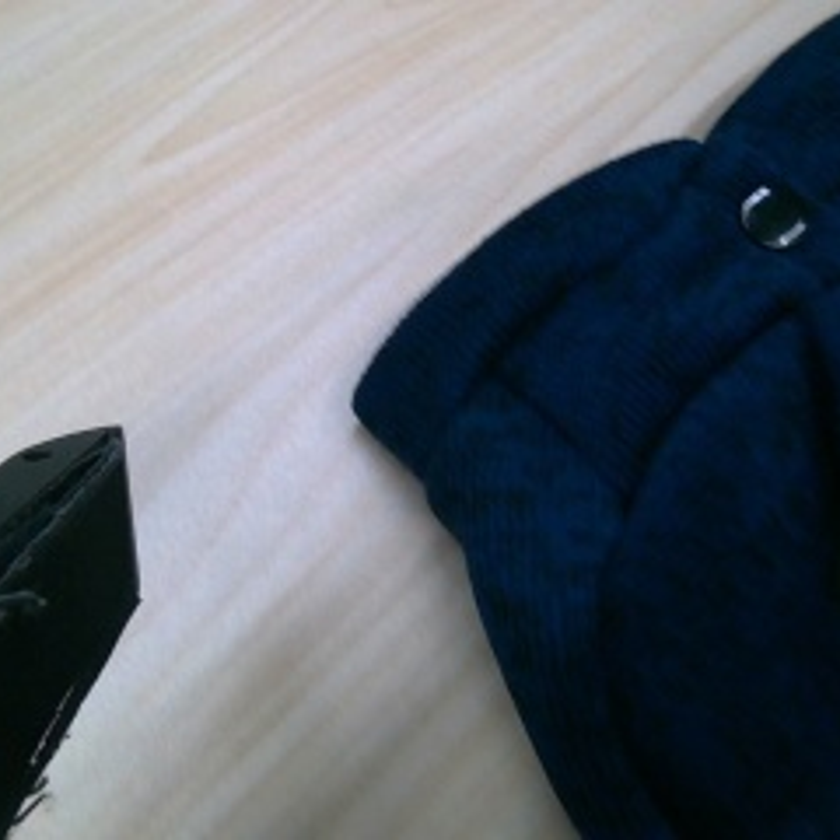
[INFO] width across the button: 1.2 cm
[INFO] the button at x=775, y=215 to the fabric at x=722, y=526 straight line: 6.6 cm
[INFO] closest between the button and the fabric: the fabric
